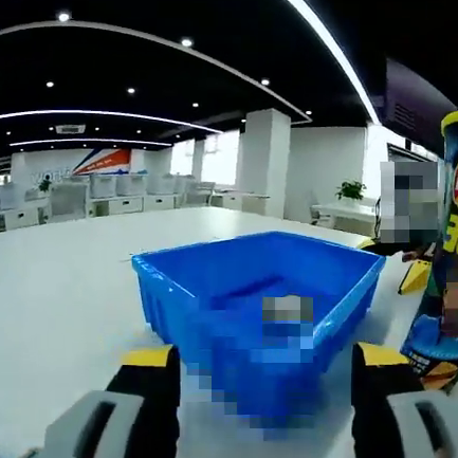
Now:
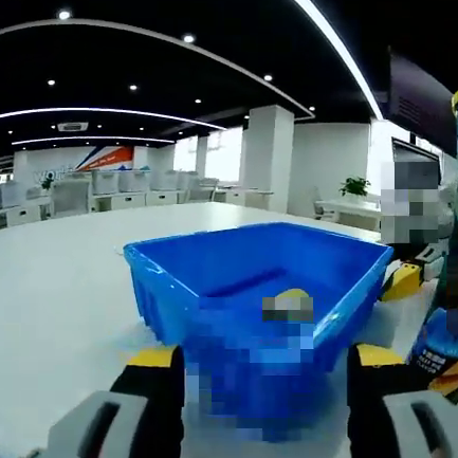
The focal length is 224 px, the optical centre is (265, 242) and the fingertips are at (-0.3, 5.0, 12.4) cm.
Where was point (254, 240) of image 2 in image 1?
[252, 249]
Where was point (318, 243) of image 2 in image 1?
[315, 252]
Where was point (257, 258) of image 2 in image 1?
[255, 266]
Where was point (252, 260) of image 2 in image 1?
[250, 268]
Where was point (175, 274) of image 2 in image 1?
[180, 282]
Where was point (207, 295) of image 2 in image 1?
[210, 301]
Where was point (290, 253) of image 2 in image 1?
[288, 261]
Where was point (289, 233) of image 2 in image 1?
[286, 242]
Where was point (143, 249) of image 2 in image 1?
[150, 259]
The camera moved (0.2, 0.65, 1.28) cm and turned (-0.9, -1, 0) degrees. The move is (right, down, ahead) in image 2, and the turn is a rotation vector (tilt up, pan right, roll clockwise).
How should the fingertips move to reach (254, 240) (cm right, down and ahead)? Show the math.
Match in image 1: (252, 249)
Lens distortion: small
Without the rotation = (252, 249) rotated by (0.9, 1, 0) degrees = (256, 245)
Disparity in y = 245 - 240 = 5 px, too small to triangulate
Estimated depth ≈ 28.4 cm
Right of the camera = (x - centre x) * depth / focal length = (254 - 265) * 28.4 / 224 = -1.4 cm
Down from the camera = (y - centre y) * depth / focal length = (240 - 242) * 28.4 / 224 = -0.3 cm
From the fingertips = (right, down, depth) - fingertips = (-1.4, -0.3, 28.4) - (-0.3, 5.0, 12.4) = (-1.1, -5.3, 16.0) cm
Is that point where the fingertips would close? no
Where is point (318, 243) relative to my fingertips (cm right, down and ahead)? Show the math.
Match in image 1: (315, 252)
Lens distortion: small
Without the rotation = (315, 252) rotated by (0.9, 1, 0) degrees = (319, 249)
Disparity in y = 249 - 243 = 6 px, too small to triangulate
Estimated depth ≈ 28.4 cm
Right of the camera ≈ 6.9 cm
Down from the camera ≈ 0.2 cm
From the fingertips = (right, down, depth) - fingertips = (6.9, 0.2, 28.4) - (-0.3, 5.0, 12.4) = (7.2, -4.8, 16.0) cm
Is that point where the fingertips would close? no
